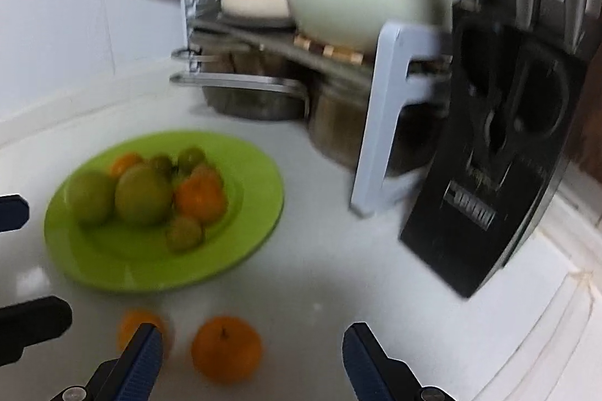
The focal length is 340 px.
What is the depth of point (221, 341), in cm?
17.6
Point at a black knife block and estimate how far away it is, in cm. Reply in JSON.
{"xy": [496, 166], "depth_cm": 17.4}
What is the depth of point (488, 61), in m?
0.13
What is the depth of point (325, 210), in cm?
30.4
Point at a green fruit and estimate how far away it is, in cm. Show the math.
Position in the image: (142, 199)
Edges: (143, 163), (143, 225)
Apparent span = 225 - 163 = 62 px
Actual span ≈ 5.0 cm
Depth = focal length · actual span / apparent span = 340 · 5.0 / 62 = 27.4 cm
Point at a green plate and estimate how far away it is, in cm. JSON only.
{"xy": [117, 256], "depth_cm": 25.6}
